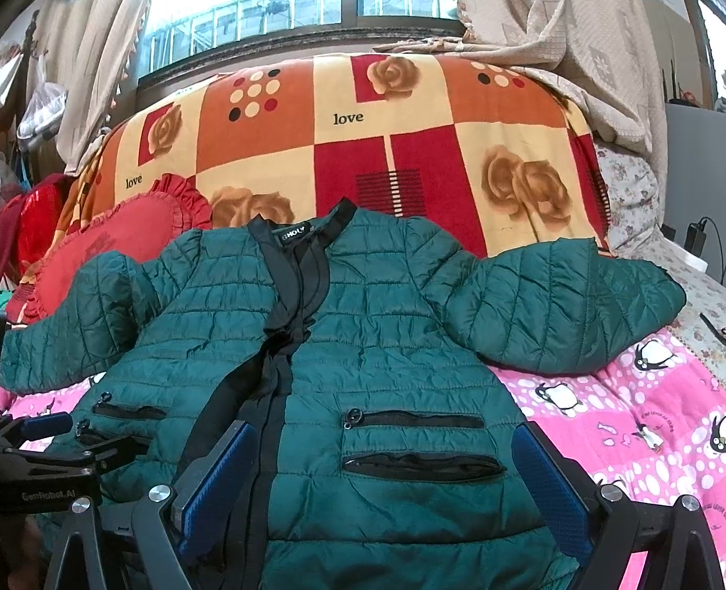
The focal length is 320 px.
Find the depth of the pockets at pixel 419,461.
Answer:
7.6 inches
Along the viewing direction, how far away is pixel 304,587?
Answer:
4.4 inches
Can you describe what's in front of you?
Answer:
A green quilted jacket is spread out on a pink patterned cover, with a colourful patterned blanket behind it, below a window with beige curtains.
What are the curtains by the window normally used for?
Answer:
Blocking light and giving privacy.
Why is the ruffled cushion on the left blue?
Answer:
It isn't blue; it's red.
In this image, is the dark green quilted jacket at pixel 393,351 over 7.4 inches away from the camera?
Answer:
yes
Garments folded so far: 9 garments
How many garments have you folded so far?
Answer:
I have folded 9 garments so far.
